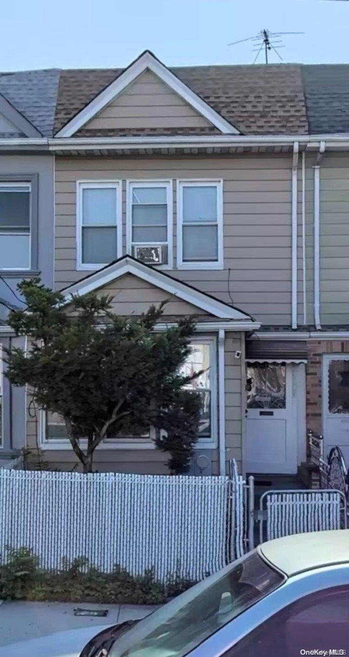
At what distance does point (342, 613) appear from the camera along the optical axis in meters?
2.17

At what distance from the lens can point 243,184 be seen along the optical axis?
34.1ft

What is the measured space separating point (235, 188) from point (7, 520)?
6.33 meters

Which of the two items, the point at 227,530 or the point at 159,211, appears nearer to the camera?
the point at 227,530

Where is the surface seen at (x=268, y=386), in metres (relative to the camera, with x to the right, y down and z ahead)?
(1.54, 0.95, 10.64)

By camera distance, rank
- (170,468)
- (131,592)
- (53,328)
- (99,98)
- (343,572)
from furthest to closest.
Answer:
(99,98), (170,468), (53,328), (131,592), (343,572)

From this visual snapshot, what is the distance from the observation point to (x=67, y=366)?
6.65m

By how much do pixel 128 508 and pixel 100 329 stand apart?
2.11 metres

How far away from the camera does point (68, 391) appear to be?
22.2ft

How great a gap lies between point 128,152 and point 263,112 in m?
2.44

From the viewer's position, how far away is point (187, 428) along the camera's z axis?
783 centimetres

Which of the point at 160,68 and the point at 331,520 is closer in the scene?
the point at 331,520

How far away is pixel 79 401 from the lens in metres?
6.89

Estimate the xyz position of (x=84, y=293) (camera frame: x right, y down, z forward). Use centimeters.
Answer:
(-123, -47, 883)

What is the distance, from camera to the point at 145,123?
1045cm

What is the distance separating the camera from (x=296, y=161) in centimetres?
1031

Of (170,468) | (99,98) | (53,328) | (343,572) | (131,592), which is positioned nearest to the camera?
(343,572)

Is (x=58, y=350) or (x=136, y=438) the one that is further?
(x=136, y=438)

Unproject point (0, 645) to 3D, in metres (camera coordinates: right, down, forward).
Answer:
(-1.32, 2.40, 4.91)

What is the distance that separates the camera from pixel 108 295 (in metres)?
7.64

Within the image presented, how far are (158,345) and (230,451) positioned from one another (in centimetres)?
267

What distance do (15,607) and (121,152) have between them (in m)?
6.94

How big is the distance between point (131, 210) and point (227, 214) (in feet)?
5.06
